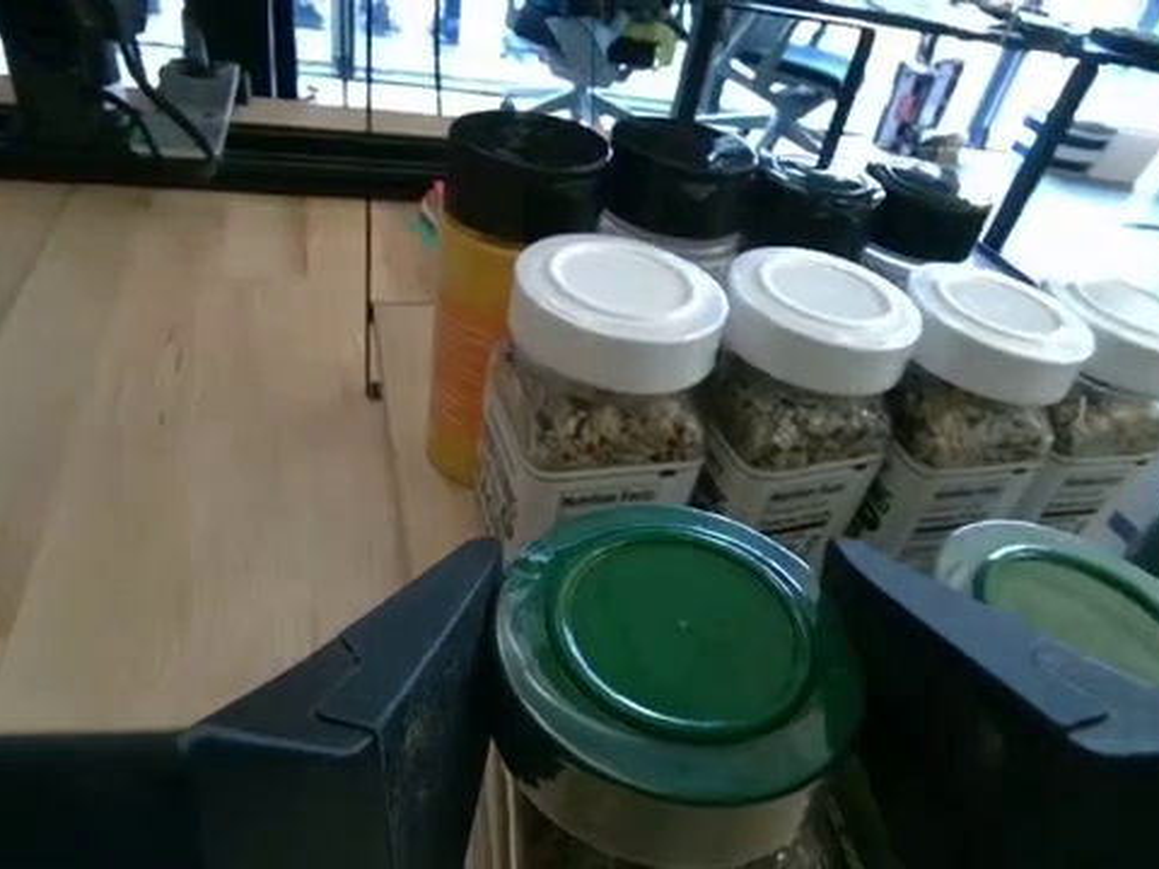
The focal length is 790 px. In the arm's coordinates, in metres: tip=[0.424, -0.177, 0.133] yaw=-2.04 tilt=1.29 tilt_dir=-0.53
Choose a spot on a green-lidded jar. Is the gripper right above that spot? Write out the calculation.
Green-lidded jar: at (655, 633)
Spot straight below the gripper: (667, 572)
Gap right in the picture ≈ -0.005 m
Gap up in the picture ≈ -0.018 m
Picture right, in the arm's axes = (cos(yaw), sin(yaw)) = (cos(-2.04), sin(-2.04)) = (-0.452, -0.892)
Picture up, in the arm's axes = (-sin(yaw), cos(yaw)) = (0.892, -0.452)
Move = gap right * picture right + gap up * picture up = -0.005 * (-0.452, -0.892) + (-0.018) * (0.892, -0.452) = (-0.014, 0.013) m
Target = tip + move = (0.424, -0.177) + (-0.014, 0.013) = (0.410, -0.164) m
Length of the move = sqrt((-0.014)^2 + 0.013^2) = 0.019 m
Lined up (within 0.02 m)? 0.019 < 0.02, so yes
